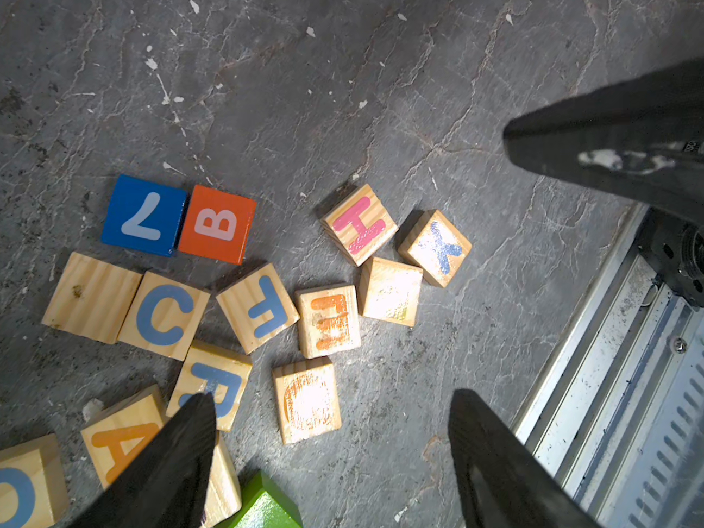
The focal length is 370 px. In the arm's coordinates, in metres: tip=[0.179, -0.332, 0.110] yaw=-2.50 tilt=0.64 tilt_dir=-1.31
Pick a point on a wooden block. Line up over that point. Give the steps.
Wooden block: pixel (10, 489)
Where the gripper would land: (282, 339)
Gap right in the image ≈ -0.109 m
Gap up in the image ≈ -0.045 m
Image right, in the arm's axes = (cos(yaw), sin(yaw)) = (cos(-2.50), sin(-2.50)) = (-0.801, -0.598)
Image up, in the arm's axes = (-sin(yaw), cos(yaw)) = (0.598, -0.801)
Move = gap right × image right + gap up × image up = -0.109 × (-0.801, -0.598) + (-0.045) × (0.598, -0.801) = (0.060, 0.101) m
Target = tip + move = (0.179, -0.332) + (0.060, 0.101) = (0.239, -0.231) m
Distance to move = √(0.060² + 0.101²) = 0.117 m
Lined up before moving (within 0.02 m)? 0.117 ≥ 0.02, so no
